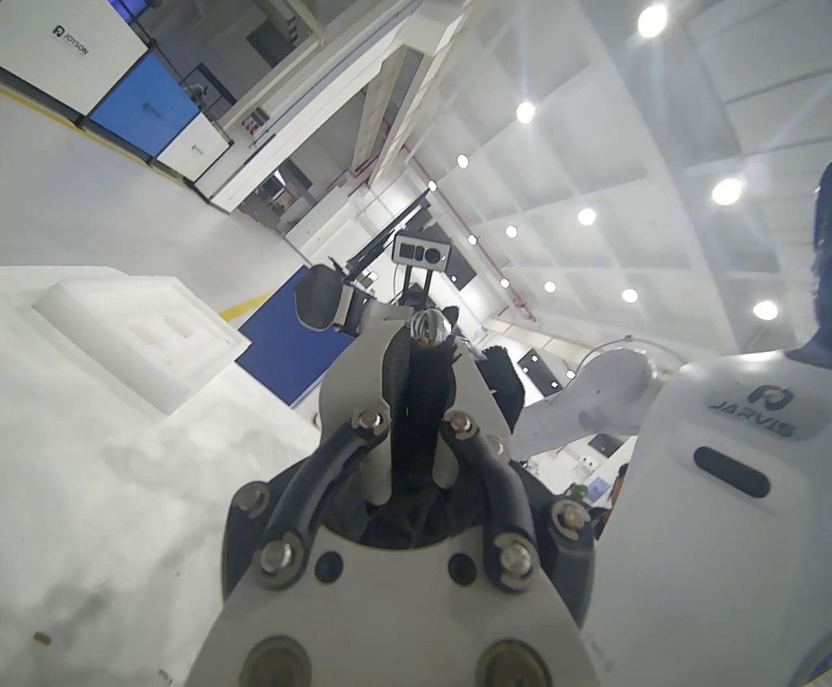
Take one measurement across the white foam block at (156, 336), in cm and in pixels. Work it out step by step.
True size ≈ 20.5 cm
Endpoints: (87, 279), (209, 381)
Size in pixels = √((209 - 87)² + (381 - 279)²) = 159 px
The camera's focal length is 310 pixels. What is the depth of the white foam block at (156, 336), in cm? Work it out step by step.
Depth = focal length × true size / size in pixels = 310 × 20.5 / 159 = 40.0 cm
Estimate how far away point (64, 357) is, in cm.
32.2
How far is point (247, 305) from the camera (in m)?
3.014
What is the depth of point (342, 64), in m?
3.639
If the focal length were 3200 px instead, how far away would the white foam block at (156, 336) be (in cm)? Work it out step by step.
Depth = focal length × true size / size in pixels = 3200 × 20.5 / 159 = 412.6 cm
